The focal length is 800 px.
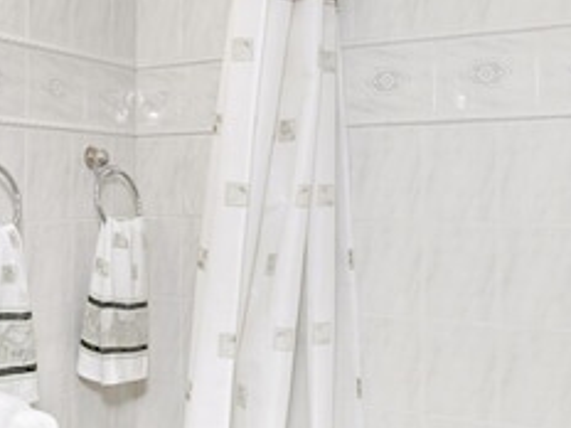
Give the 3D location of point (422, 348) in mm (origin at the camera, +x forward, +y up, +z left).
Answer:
(1903, -309, -309)

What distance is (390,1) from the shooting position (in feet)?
6.28

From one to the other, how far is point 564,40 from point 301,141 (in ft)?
1.95

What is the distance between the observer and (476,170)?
1.84 m

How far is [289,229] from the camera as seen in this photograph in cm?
178

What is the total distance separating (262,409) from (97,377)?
0.44m

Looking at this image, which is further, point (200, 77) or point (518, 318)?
point (200, 77)

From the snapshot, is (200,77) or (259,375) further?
(200,77)

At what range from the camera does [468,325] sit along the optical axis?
6.09 feet

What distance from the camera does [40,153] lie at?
1.88 meters

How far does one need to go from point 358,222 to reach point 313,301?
25 centimetres

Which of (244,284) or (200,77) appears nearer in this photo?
(244,284)

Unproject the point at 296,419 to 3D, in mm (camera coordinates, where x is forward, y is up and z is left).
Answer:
(1874, -475, -19)

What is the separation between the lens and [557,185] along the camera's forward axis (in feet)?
5.81

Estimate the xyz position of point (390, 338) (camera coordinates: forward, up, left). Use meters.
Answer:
(1.94, -0.29, -0.24)

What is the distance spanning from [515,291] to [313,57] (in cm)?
68

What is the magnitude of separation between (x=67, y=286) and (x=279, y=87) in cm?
74

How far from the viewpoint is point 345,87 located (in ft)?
6.44

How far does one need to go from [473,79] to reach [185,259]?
2.89ft

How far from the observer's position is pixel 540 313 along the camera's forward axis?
1.79 meters

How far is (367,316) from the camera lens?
196cm
